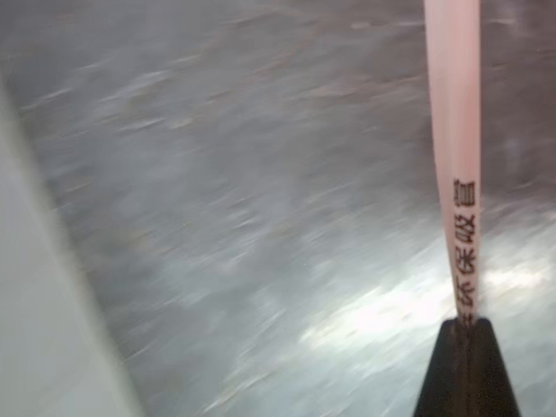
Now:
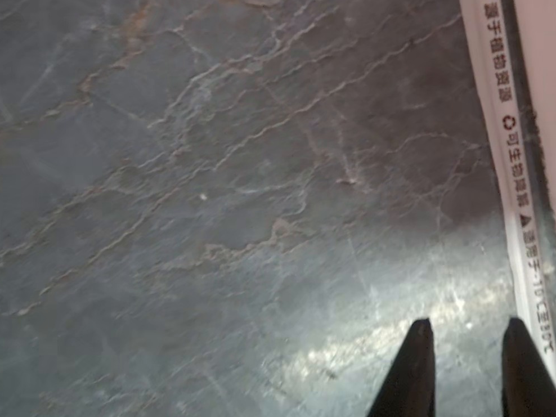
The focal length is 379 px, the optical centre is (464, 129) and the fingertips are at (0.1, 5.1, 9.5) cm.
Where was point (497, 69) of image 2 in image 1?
out of view
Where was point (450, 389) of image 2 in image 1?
out of view
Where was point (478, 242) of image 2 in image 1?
out of view
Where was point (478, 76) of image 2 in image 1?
out of view
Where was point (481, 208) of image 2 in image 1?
out of view
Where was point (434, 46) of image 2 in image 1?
out of view
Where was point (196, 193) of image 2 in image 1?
[355, 20]
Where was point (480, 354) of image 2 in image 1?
out of view
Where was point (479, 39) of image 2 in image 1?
out of view
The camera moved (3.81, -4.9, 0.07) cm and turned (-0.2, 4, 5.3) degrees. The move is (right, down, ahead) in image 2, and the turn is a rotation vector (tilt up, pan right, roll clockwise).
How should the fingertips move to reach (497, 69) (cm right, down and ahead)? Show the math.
Match in image 1: out of view, so can't triangulate
Depth by eye ~ 11.5 cm
Right of the camera = (x - centre x) * depth / focal length = (497 - 464) * 11.5 / 379 = 1.0 cm
Down from the camera = (y - centre y) * depth / focal length = (69 - 129) * 11.5 / 379 = -1.8 cm
Offset = (right, down, depth) - fingertips = (1.0, -1.8, 11.5) - (0.1, 5.1, 9.5) = (0.9, -6.9, 2.0) cm
Would the fingertips close on that exact spot? no
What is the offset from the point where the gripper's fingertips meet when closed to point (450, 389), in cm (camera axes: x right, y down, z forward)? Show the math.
Match in image 1: out of view, so can't triangulate
Depth by eye ~ 13.2 cm
Right of the camera ~ -0.5 cm
Down from the camera ~ 8.5 cm
Offset = (right, down, depth) - fingertips = (-0.5, 8.5, 13.2) - (0.1, 5.1, 9.5) = (-0.6, 3.4, 3.7) cm
Would the fingertips close on that exact spot? no
